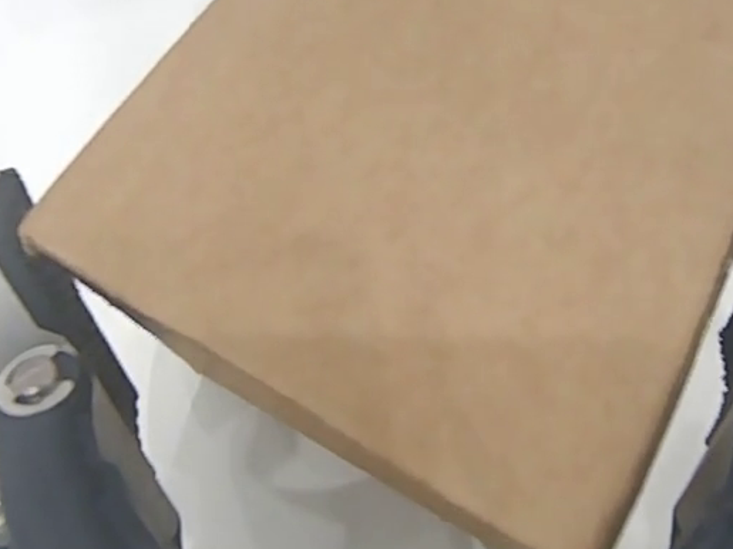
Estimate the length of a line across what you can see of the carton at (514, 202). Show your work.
Actual size ~ 8.5 cm
Edges: (172, 47), (718, 295)
Size in pixels = sqrt((718 - 172)**2 + (295 - 47)**2) = 600 px
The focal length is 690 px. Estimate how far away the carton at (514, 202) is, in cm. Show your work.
Distance from the camera = focal length * actual size / size in pixels = 690 * 8.5 / 600 = 9.8 cm
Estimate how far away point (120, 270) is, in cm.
8.6
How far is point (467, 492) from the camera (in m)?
0.073
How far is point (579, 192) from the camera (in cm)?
9.1
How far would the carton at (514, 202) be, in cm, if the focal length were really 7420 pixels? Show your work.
Distance from the camera = focal length * actual size / size in pixels = 7420 * 8.5 / 600 = 105.1 cm
